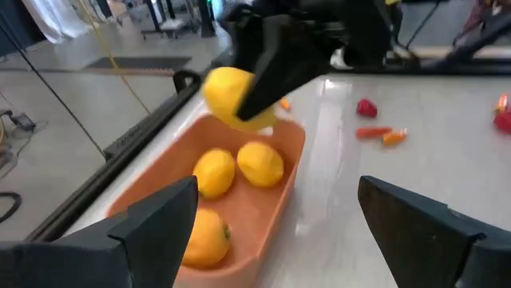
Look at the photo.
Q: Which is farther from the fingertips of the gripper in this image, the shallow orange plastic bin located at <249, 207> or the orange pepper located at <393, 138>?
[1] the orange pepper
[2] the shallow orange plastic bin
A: [1]
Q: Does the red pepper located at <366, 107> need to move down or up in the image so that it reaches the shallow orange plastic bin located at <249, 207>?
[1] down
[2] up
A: [1]
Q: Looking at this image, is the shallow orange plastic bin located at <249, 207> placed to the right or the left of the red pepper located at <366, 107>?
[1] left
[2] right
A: [1]
